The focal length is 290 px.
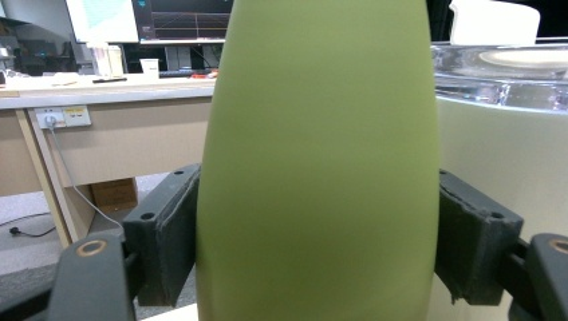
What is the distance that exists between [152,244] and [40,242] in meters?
1.835

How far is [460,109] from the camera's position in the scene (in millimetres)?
102

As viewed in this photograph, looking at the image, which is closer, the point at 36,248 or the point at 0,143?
the point at 0,143

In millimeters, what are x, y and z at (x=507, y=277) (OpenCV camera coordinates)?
(52, 27, 67)

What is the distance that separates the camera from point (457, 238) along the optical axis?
0.245 ft

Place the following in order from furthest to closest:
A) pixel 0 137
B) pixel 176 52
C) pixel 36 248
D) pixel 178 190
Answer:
pixel 176 52 > pixel 36 248 > pixel 0 137 > pixel 178 190

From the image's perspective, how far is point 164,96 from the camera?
123.9cm

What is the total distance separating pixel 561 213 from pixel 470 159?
0.031 metres

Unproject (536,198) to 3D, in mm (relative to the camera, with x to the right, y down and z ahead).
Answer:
(83, 13, 95)

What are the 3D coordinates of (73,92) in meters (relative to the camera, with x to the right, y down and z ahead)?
(-0.822, -0.264, 1.124)

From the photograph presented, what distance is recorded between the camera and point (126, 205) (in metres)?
1.712

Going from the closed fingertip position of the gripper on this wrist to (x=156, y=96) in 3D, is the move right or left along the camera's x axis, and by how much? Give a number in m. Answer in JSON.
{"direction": "left", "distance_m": 0.550}

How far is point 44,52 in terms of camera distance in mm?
3583

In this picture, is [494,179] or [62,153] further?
[62,153]

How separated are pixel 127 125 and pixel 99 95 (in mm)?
159

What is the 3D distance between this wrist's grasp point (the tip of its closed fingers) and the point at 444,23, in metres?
1.360

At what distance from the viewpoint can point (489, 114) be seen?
9.6cm

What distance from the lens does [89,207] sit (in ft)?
4.959

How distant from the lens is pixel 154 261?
67mm

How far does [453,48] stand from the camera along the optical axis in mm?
102

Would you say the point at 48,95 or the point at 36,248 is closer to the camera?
the point at 48,95

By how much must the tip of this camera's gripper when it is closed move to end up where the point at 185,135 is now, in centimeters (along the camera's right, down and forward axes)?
(-47.1, -12.5, 125.2)

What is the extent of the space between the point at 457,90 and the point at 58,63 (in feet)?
15.494

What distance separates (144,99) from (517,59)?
1322 mm

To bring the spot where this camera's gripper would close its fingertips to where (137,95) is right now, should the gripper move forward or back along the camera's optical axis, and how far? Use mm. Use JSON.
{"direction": "forward", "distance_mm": 1080}

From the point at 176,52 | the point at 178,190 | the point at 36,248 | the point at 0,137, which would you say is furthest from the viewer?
the point at 176,52

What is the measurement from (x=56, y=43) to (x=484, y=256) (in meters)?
4.725
